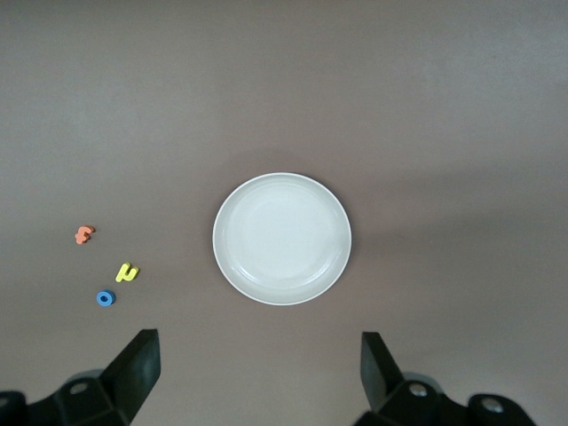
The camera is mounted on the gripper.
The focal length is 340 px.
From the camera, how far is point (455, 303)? 53.3 centimetres
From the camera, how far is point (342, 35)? 45.1 centimetres
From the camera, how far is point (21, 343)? 56.6 centimetres
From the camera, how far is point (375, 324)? 54.4 centimetres
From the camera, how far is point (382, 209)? 50.3 centimetres
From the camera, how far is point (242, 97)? 47.1 centimetres
